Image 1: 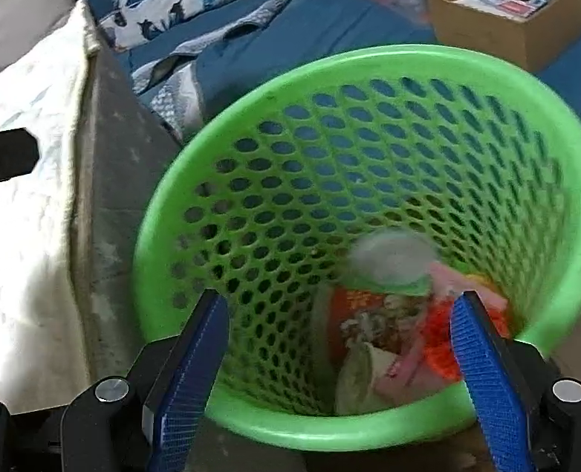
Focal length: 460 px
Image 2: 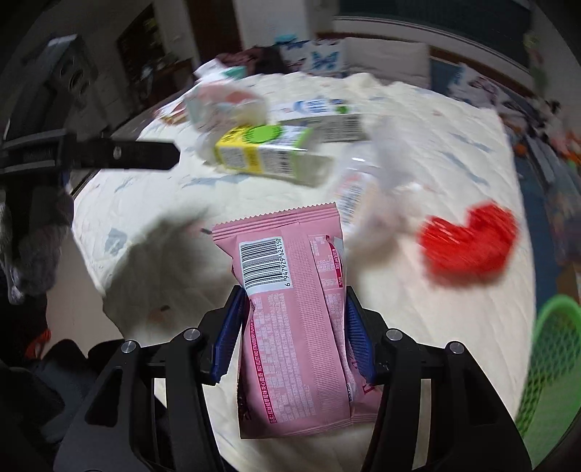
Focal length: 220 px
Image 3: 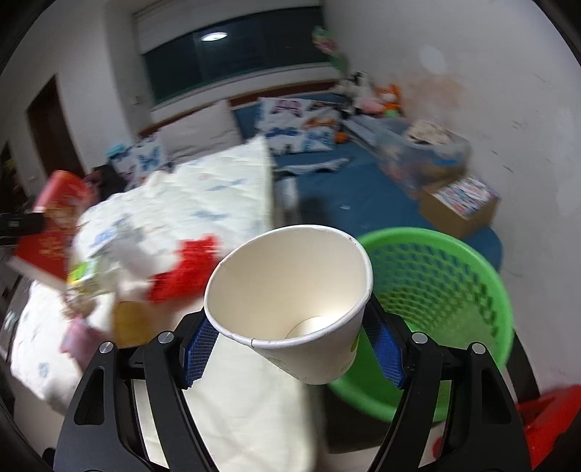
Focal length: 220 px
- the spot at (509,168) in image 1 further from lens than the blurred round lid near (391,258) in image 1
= no
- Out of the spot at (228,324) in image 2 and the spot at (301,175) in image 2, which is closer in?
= spot at (228,324) in image 2
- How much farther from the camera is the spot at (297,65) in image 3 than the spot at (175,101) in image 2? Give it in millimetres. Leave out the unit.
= 1356
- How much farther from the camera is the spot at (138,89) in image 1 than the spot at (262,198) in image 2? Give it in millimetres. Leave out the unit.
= 923
